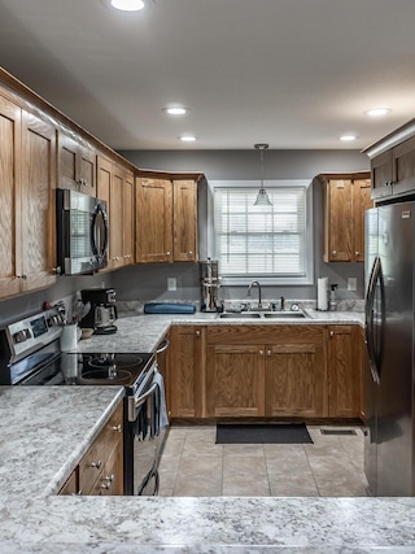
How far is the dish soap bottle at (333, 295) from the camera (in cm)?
545.1
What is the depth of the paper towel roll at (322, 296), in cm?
534.8
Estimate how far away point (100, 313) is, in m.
4.340
